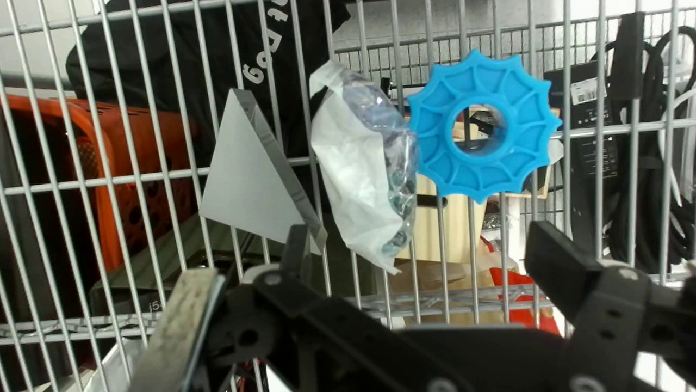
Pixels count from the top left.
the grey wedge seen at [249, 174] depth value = 229 millimeters
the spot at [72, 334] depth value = 347 millimeters
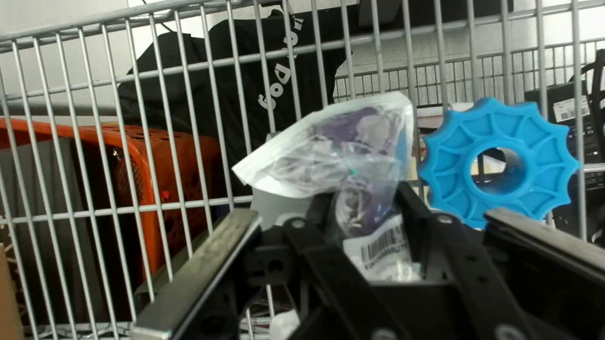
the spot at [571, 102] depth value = 643 millimeters
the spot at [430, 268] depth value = 112 millimeters
